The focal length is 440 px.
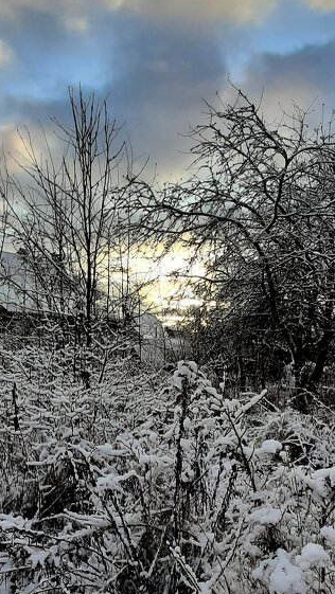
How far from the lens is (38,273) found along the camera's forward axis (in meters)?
6.95

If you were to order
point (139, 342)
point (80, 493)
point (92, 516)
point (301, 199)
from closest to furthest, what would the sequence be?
point (92, 516), point (80, 493), point (301, 199), point (139, 342)

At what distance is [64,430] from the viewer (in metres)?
3.76

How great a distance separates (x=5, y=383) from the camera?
516 centimetres

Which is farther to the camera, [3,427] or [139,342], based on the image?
[139,342]

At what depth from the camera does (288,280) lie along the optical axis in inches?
258

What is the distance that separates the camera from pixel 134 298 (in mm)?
7736

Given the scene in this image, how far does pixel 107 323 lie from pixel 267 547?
15.4 feet

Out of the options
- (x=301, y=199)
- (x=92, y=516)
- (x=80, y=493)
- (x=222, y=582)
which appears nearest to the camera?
(x=222, y=582)

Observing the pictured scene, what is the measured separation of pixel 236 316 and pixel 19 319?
4071mm

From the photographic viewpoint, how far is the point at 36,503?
12.6 ft

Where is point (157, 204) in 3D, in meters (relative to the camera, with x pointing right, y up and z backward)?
(-0.15, 1.42, -6.61)

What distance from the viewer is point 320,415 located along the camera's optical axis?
22.0 ft

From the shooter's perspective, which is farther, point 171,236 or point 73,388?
point 171,236

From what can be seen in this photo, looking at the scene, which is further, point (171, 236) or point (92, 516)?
point (171, 236)

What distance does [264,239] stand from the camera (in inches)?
248

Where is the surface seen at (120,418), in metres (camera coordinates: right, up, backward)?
(-0.47, -1.19, -4.52)

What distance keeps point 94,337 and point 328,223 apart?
12.7ft

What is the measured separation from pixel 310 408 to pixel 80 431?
404 cm

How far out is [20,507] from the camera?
378 cm

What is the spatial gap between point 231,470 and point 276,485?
0.43 m

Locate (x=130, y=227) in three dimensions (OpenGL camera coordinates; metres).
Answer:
(-0.57, 1.10, -6.79)

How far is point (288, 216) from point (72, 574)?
16.0ft
